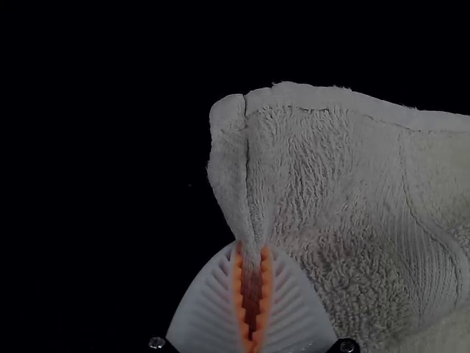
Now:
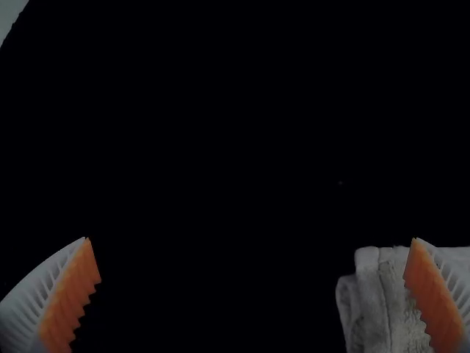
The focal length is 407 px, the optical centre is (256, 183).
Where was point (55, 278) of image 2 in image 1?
on the gripper
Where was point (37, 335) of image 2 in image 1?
on the gripper
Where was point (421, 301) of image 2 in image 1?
on the gripper
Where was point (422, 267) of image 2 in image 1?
on the gripper
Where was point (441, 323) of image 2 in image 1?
on the gripper
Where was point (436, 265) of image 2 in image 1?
on the gripper
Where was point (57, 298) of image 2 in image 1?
on the gripper
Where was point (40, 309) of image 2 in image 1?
on the gripper
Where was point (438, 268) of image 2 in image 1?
on the gripper
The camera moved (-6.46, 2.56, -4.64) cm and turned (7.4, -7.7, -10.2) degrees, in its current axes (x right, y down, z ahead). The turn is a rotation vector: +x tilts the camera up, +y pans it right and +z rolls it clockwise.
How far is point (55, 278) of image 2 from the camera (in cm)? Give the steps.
Match in image 1: it moves with the camera, so can't triangulate
Depth by eye: about 9.9 cm
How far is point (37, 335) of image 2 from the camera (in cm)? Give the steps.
Match in image 1: it moves with the camera, so can't triangulate
Depth by eye: about 8.0 cm
